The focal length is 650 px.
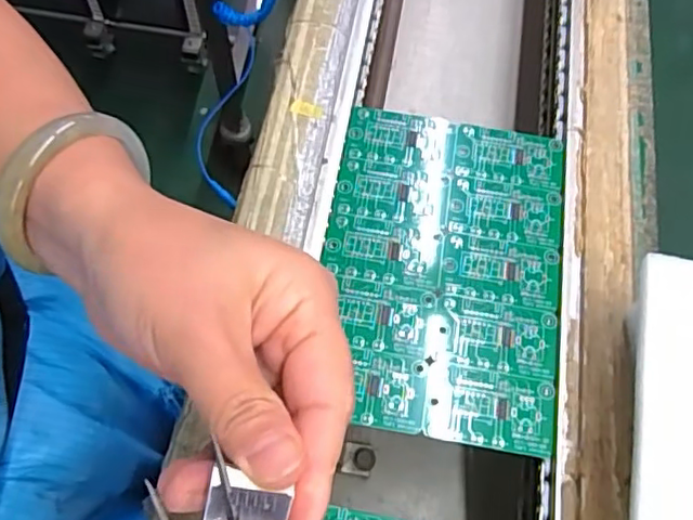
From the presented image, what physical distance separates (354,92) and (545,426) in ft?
0.711

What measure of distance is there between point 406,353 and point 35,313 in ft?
0.777

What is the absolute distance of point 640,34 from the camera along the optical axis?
1.340ft

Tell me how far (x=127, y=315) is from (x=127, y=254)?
0.064 feet

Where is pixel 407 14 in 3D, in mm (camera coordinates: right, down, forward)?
(53, -214, 569)

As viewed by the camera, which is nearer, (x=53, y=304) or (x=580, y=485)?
(x=580, y=485)

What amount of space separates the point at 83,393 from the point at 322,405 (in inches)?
10.84

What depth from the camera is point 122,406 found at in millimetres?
448

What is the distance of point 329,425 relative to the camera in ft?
0.619

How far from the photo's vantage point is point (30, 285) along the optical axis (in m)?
0.406

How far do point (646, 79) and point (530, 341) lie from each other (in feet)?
0.605

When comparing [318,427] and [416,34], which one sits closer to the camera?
[318,427]

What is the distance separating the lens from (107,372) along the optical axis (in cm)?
43.9

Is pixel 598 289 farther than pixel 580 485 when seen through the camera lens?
Yes

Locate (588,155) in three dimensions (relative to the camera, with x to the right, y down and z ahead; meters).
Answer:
(0.137, -0.059, 0.369)

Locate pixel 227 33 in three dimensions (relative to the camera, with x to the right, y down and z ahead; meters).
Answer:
(-0.197, -0.377, 1.083)

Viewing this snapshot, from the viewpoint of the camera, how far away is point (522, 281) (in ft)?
1.124

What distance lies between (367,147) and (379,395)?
14.3cm

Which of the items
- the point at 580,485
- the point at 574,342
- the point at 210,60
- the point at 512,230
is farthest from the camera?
the point at 210,60

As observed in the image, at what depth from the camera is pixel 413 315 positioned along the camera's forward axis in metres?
0.331

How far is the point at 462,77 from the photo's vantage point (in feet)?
1.825

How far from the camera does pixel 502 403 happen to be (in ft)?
1.032

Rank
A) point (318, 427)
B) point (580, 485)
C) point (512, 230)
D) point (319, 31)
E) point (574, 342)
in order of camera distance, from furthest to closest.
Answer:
1. point (319, 31)
2. point (512, 230)
3. point (574, 342)
4. point (580, 485)
5. point (318, 427)
